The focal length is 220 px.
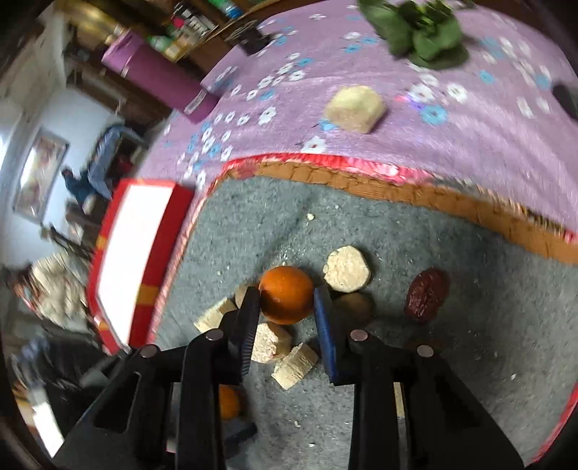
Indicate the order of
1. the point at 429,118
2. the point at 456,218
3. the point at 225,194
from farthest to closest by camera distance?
the point at 225,194 → the point at 429,118 → the point at 456,218

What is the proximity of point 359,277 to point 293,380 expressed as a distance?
7.0cm

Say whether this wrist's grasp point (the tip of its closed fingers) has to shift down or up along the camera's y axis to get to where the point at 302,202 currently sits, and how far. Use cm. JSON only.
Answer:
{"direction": "up", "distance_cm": 6.0}

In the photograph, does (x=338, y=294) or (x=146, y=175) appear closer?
(x=338, y=294)

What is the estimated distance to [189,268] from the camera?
192 millimetres

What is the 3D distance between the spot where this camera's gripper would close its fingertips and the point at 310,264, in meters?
0.03

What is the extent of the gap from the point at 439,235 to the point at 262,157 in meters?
0.14

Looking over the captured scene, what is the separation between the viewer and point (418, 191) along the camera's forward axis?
0.11m

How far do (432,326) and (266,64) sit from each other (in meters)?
0.37

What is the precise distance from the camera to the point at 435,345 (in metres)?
0.09

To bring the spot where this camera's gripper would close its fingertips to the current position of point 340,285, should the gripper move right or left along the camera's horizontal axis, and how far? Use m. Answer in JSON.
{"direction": "right", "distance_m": 0.027}

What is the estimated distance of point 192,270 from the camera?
0.19 m

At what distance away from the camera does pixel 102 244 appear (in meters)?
0.35

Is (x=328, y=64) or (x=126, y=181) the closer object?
(x=328, y=64)

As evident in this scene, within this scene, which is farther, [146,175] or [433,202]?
[146,175]

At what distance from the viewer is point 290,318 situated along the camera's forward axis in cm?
11.7

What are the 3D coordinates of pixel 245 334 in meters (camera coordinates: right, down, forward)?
(-0.016, 0.039, 0.083)

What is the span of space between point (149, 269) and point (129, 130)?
384.5cm

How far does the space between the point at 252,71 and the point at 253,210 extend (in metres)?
0.26

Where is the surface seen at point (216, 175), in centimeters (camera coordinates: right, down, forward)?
(-7.3, -6.6, 21.8)

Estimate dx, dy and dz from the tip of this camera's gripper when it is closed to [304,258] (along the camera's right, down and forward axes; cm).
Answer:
(1.0, -2.4, 0.8)

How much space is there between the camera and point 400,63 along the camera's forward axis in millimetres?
143

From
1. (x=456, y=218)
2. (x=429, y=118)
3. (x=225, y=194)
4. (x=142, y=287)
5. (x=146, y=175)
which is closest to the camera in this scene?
(x=456, y=218)

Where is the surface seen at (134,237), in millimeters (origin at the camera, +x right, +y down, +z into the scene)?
(-232, -2, 283)

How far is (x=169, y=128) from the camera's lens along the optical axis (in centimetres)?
37.0

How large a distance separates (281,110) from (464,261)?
0.675 ft

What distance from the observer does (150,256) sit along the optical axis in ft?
0.70
